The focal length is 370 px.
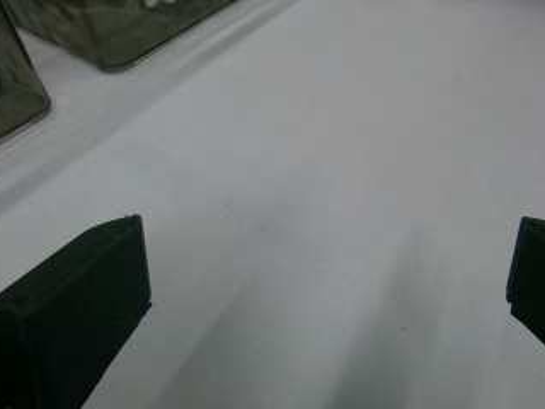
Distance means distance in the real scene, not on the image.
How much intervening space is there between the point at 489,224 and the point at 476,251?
0.058ft

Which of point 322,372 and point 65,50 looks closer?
point 322,372

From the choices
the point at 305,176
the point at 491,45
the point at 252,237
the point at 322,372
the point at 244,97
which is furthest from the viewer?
the point at 491,45

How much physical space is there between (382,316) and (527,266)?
0.063 meters

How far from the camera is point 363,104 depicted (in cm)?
19.8

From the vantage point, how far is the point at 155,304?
128mm

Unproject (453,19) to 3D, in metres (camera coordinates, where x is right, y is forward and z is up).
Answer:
(0.135, 0.265, 0.137)

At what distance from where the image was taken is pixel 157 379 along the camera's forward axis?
0.114 m

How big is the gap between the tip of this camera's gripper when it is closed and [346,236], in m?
0.038

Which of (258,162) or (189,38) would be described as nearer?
(258,162)

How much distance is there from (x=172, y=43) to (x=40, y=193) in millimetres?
117

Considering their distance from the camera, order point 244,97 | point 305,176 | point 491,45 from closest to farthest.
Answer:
point 305,176 < point 244,97 < point 491,45

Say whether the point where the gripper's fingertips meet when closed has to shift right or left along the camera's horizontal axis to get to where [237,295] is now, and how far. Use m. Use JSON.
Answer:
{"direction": "left", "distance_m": 0.029}

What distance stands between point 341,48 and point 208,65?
3.31 inches

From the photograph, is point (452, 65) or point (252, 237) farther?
point (452, 65)

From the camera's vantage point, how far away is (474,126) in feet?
0.635

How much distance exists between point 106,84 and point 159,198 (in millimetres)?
82

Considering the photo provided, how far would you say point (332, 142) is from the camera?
0.179 metres

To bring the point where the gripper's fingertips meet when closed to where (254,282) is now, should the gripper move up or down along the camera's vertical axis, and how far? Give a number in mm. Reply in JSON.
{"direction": "down", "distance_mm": 21}

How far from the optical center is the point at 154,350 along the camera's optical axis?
0.390 ft

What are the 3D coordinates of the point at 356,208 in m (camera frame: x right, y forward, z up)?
(0.036, 0.156, -0.002)

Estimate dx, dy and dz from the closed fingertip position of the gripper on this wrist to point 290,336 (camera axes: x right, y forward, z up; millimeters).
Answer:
(-10, 11, -37)

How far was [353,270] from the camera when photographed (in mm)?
139

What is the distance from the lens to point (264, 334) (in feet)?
0.405

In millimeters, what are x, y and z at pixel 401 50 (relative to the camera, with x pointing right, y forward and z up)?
(83, 234, 100)

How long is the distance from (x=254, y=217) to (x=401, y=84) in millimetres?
127

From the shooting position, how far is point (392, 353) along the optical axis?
0.398ft
